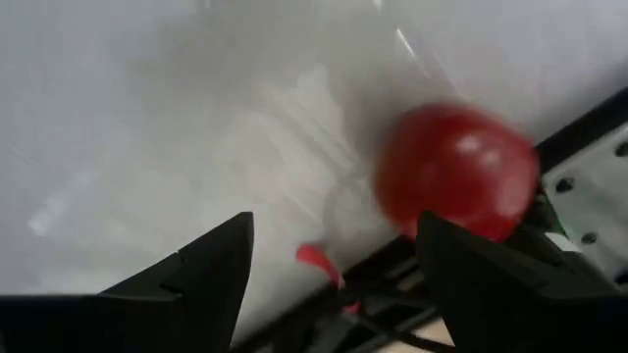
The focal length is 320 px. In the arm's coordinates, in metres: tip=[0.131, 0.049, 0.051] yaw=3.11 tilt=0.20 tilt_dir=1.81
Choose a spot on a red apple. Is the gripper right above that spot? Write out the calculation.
Red apple: pixel (457, 172)
Spot straight below the gripper: (327, 146)
Offset right in the image ≈ 0.053 m
Offset up in the image ≈ 0.004 m
Image right, in the arm's axes = (cos(yaw), sin(yaw)) = (cos(3.11), sin(3.11)) = (-1.000, 0.032)
Image up, in the arm's axes = (-sin(yaw), cos(yaw)) = (-0.032, -1.000)
Move = offset right · image right + offset up · image up = 0.053 · (-1.000, 0.032) + 0.004 · (-0.032, -1.000) = (-0.053, -0.002) m
Target = tip + move = (0.131, 0.049) + (-0.053, -0.002) = (0.078, 0.047) m
Distance to move = √((-0.053)² + (-0.002)²) = 0.053 m
Lined up (within 0.02 m)? 0.053 ≥ 0.02, so no
